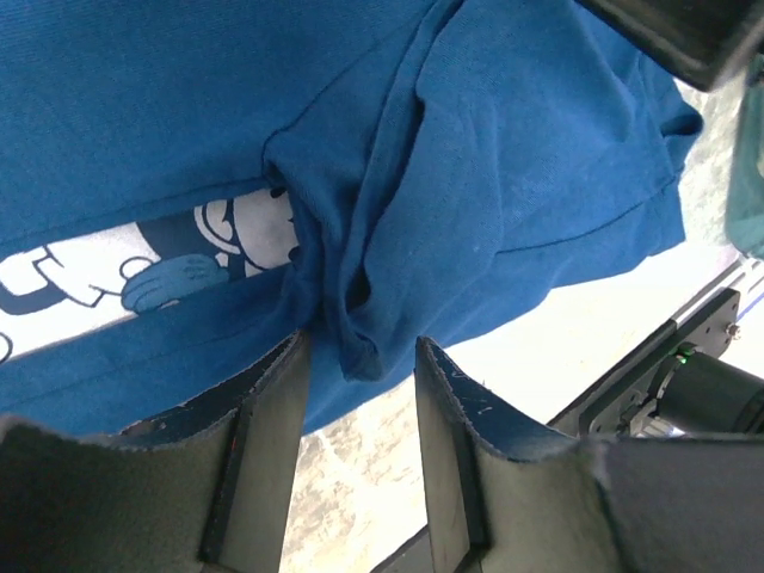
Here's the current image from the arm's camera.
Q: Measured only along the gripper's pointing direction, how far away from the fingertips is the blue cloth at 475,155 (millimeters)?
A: 55
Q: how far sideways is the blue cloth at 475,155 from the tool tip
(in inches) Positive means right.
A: +1.5
